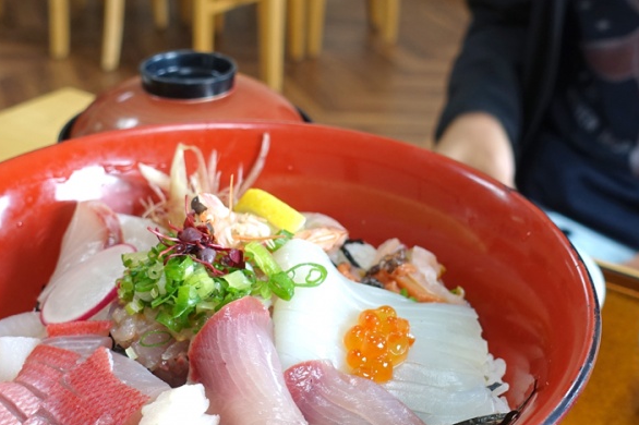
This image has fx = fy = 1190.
* **the lemon wedge distance from viewpoint (millimetres):** 357
* **dist the sashimi slice at pixel (427,330) to the lemon wedge at pixel (270,209) (millimetres):** 61
* **the sashimi slice at pixel (427,330) depth estimate (millimetres):** 330
